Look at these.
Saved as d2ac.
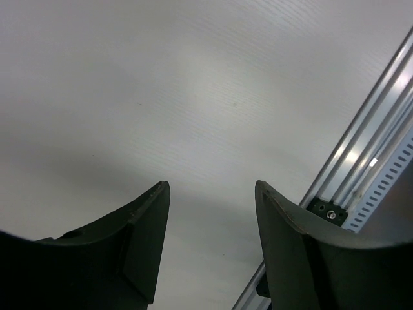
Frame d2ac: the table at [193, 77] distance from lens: 0.296 m
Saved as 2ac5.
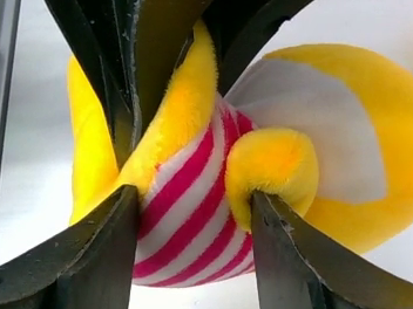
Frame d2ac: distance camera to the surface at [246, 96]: 0.315 m
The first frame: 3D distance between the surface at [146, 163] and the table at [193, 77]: 0.122 m
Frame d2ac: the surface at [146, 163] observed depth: 0.324 m
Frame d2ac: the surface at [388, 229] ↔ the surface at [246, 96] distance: 0.357 m
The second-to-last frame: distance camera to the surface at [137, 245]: 0.090 m
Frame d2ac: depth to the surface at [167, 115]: 0.307 m
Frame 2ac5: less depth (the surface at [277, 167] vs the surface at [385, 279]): the surface at [385, 279]
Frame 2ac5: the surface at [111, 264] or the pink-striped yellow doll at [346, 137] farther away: the pink-striped yellow doll at [346, 137]
